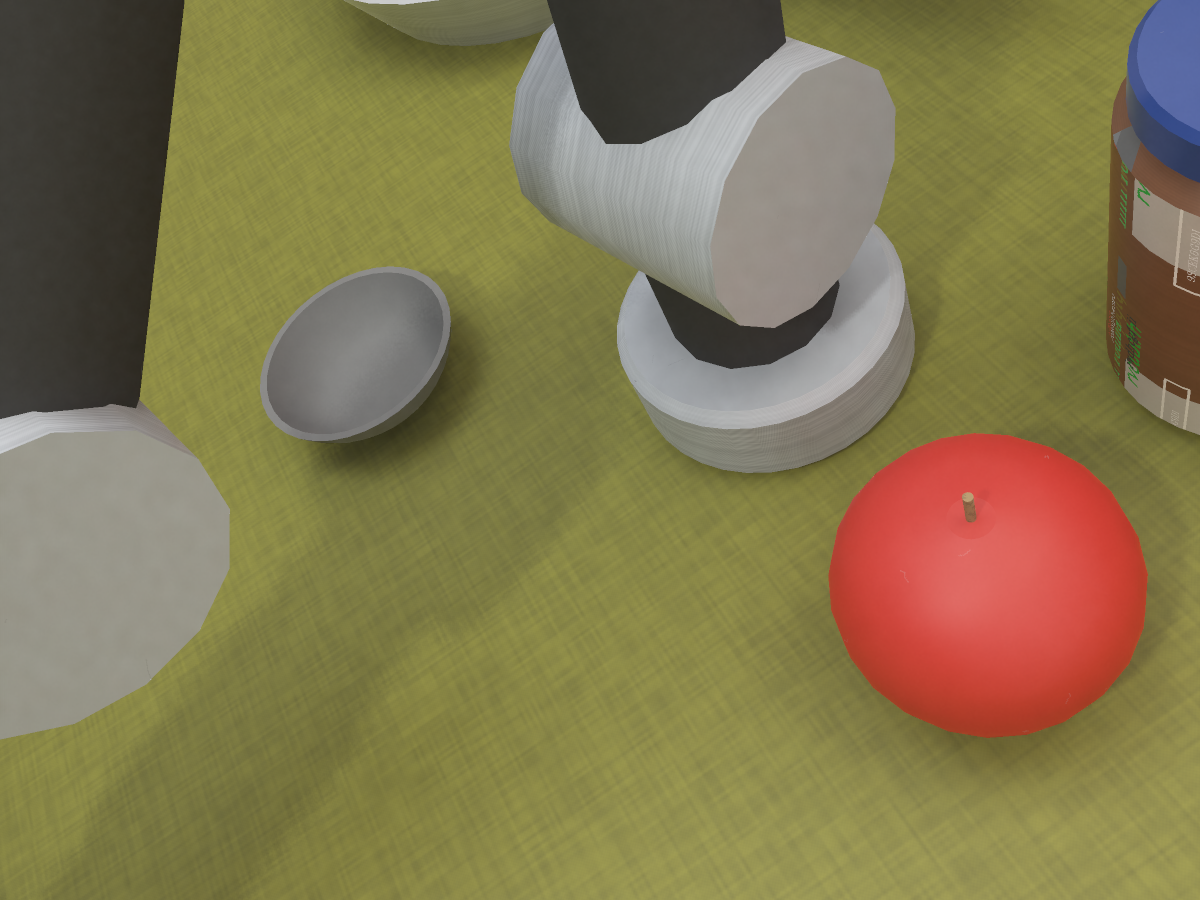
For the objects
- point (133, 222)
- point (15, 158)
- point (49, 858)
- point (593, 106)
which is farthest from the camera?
point (49, 858)

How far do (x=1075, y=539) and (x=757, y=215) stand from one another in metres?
0.108

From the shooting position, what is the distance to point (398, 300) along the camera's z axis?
1.527 feet

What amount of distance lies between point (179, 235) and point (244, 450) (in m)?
0.153

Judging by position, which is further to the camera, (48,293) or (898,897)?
(898,897)

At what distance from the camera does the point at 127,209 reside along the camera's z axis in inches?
8.40

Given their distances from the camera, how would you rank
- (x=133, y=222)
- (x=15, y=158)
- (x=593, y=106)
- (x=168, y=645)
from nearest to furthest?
(x=15, y=158) → (x=133, y=222) → (x=168, y=645) → (x=593, y=106)

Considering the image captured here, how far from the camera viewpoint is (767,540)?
0.368m

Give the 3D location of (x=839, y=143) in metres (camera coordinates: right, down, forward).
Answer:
(0.062, -0.079, 0.299)

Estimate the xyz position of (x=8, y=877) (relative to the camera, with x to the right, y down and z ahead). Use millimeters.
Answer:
(-204, 147, 398)

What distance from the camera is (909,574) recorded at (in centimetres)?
27.3

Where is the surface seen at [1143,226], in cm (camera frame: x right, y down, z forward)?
(13.4, -5.5, 28.5)

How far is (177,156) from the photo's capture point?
60.0 centimetres

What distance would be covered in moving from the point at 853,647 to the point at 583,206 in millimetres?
138

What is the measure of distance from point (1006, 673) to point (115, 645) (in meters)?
0.199

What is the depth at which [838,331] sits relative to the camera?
1.174 ft

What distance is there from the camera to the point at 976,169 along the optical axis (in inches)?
16.47

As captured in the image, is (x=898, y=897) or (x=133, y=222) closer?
(x=133, y=222)

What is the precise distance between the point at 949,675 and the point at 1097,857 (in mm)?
68

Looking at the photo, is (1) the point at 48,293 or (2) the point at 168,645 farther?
(2) the point at 168,645

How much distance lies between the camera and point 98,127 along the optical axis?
200mm

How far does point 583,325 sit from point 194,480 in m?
0.222

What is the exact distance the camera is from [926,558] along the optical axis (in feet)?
0.892
